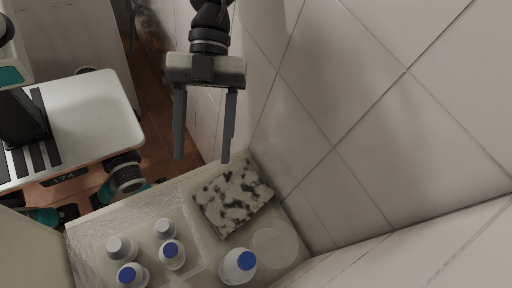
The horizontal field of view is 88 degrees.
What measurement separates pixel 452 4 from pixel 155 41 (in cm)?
150.8

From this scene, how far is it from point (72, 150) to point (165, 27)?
2.285 ft

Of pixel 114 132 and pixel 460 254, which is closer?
pixel 460 254

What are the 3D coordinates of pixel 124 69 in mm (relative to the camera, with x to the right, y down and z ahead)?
(-613, -347, 1239)

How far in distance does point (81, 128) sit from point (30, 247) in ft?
1.521

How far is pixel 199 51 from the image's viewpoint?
16.45 inches

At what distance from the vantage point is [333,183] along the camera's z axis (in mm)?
553

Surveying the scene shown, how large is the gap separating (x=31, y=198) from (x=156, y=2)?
108.5 centimetres

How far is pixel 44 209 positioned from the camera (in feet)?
2.809

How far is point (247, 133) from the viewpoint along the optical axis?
2.775ft

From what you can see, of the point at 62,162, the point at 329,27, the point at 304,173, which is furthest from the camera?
the point at 62,162

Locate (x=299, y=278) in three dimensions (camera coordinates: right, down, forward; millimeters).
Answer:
(92, 285, 563)

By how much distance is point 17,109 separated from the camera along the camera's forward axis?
0.697m

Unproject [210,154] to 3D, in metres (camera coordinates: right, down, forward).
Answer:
(-0.231, 0.053, 1.348)

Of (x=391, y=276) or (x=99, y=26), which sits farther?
(x=99, y=26)

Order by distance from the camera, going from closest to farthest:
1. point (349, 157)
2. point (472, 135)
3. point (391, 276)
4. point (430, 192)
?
point (391, 276), point (472, 135), point (430, 192), point (349, 157)

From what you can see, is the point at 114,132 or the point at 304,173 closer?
the point at 304,173

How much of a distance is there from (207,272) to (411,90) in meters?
0.612

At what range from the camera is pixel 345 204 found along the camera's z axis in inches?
21.41

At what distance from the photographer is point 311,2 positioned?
1.412ft

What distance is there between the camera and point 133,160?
0.926 metres

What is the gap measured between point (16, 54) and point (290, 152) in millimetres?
627

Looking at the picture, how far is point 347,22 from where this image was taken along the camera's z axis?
0.386 m
